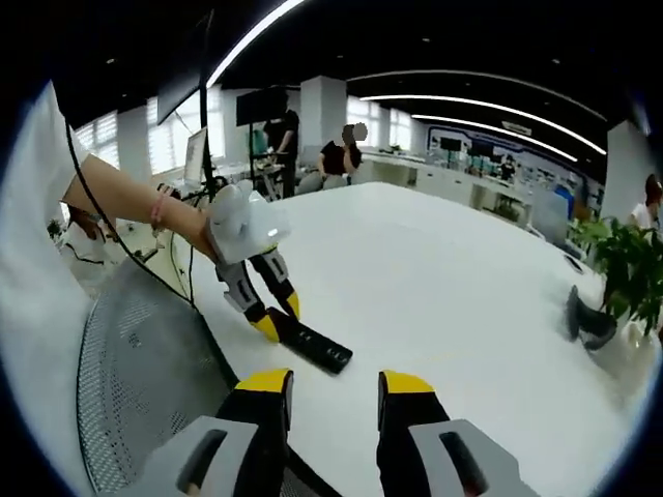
**Question:** What's the camera's distance to the point at (242, 319), in m? A rough figure will do.
**Answer:** approximately 0.32 m

**Question:** Taking depth into account, what's the distance between the point at (306, 253) and the point at (190, 171), in m? A rough figure will do.
**Answer:** approximately 0.70 m

**Question:** how far away is the point at (262, 398) from the camera in this shot
Report lengths in m. A rough figure will do.
**Answer:** approximately 0.08 m

**Question:** Estimate the true distance between the point at (242, 319) and the point at (333, 406). Report lengths in m. A rough figure will do.
**Answer:** approximately 0.19 m

**Question:** Need depth of the point at (190, 171) from the camera. Report lengths in m. A rough figure will do.
**Answer:** approximately 0.72 m

**Question:** So how far away from us is the point at (188, 234) in this picture, in m? A rough figure will do.
**Answer:** approximately 0.21 m

**Question:** How much distance separates the camera from the point at (407, 372), in m? A rough figure will do.
**Answer:** approximately 0.24 m

**Question:** If you measured straight from the point at (407, 372) to the point at (188, 234) with a ruler, what would you get, in m? A rough figure will do.
**Answer:** approximately 0.32 m

